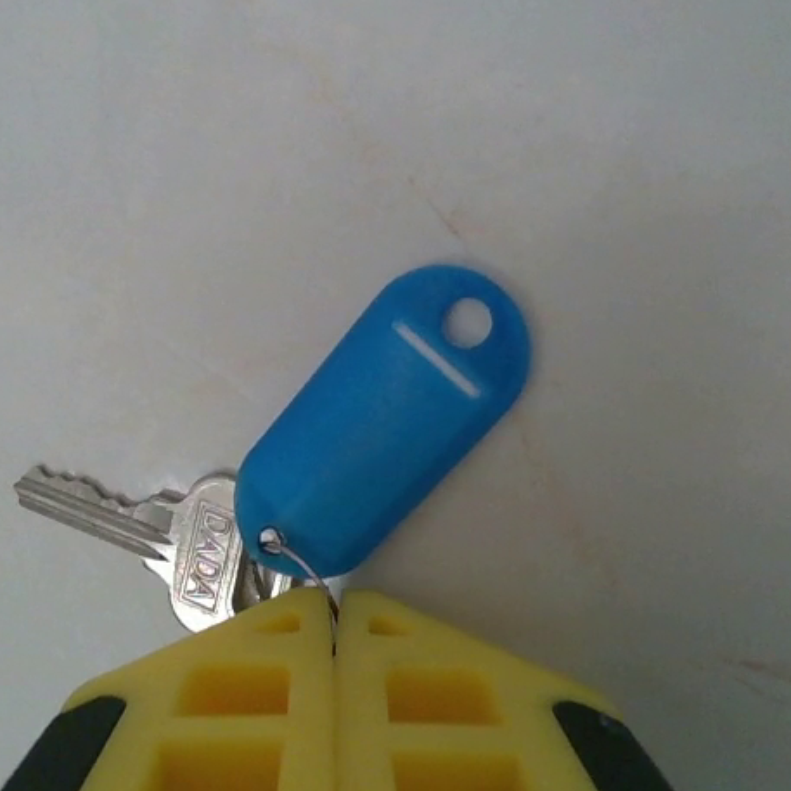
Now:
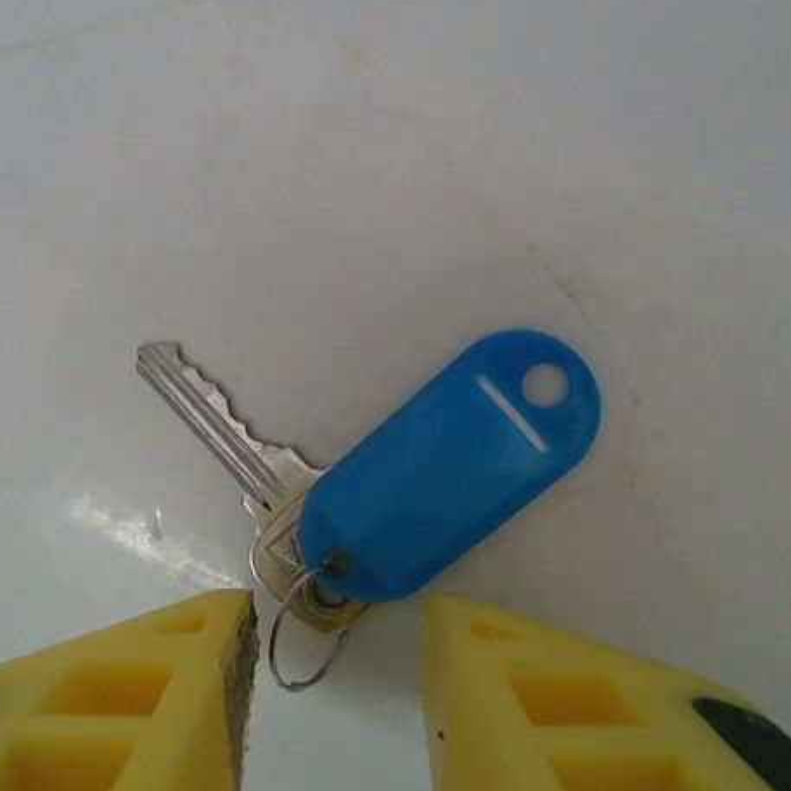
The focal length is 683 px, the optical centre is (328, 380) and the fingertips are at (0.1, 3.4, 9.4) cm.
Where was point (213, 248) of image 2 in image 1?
[118, 209]
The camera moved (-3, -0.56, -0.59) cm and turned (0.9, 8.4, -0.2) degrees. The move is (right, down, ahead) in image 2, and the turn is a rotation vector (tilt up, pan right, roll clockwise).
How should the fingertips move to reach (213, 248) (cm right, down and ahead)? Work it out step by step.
Same point in image 1: (118, 209)
Lens distortion: small
With the camera's turn undone = (118, 209) rotated by (-0.9, -8.4, 0.2) degrees = (4, 210)
Shift in x = 4 − 213 = -209 px
Pixels from centre = 4 − 328 = -324 px
Depth = (focal length × move right − pixels from centre × move ahead) ÷ shift = (683 × (-3) − (-324) × (-0.59)) ÷ (-209) = (-2049 − 191.16) ÷ (-209) = -2240.16 ÷ (-209) = 10.7 cm
Right of the camera = (x − centre x) × depth ÷ focal length = (213 − 328) × 10.7 ÷ 683 = -1.8 cm
Down from the camera = (y − centre y) × depth ÷ focal length = (248 − 380) × 10.7 ÷ 683 = -2.1 cm
Offset = (right, down, depth) − fingertips = (-1.8, -2.1, 10.7) − (0.1, 3.4, 9.4) = (-1.9, -5.5, 1.3) cm
Is that point where the fingertips would close? no
